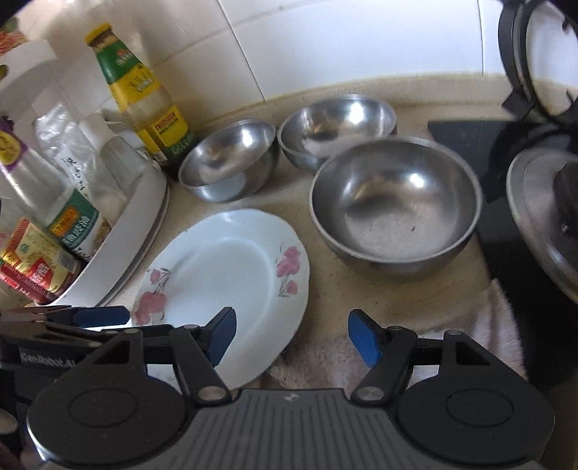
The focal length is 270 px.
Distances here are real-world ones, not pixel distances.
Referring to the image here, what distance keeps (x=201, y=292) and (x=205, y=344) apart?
141 millimetres

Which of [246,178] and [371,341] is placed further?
[246,178]

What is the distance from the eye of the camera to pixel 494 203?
0.592 ft

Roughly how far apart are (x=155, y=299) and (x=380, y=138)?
0.789 ft

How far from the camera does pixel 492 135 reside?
0.225 meters

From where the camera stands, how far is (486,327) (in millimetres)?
129

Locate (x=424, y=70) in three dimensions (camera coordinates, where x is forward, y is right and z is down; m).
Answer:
(0.268, 0.179, -0.239)

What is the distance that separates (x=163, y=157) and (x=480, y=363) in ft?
1.283

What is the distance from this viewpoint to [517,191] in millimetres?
173

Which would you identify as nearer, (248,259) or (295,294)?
(295,294)

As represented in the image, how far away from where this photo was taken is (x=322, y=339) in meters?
0.174

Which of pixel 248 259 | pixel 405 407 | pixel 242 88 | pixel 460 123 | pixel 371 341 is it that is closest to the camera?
pixel 405 407

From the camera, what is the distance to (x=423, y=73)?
0.271 metres

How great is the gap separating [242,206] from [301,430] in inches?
10.18

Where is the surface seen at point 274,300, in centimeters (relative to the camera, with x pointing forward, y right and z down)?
(19.1, -1.1, 3.5)

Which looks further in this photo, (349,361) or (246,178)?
(246,178)

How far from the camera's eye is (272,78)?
12.19 inches

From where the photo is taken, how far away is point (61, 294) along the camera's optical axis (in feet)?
0.780

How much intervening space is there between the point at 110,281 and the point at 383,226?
28.9 centimetres

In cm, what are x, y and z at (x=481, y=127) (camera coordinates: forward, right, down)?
(23.8, 22.9, -14.7)

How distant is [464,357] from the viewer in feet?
0.231

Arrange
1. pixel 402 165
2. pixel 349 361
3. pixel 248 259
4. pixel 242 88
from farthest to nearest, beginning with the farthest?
1. pixel 242 88
2. pixel 248 259
3. pixel 402 165
4. pixel 349 361

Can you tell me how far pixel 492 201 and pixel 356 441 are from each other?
0.227m
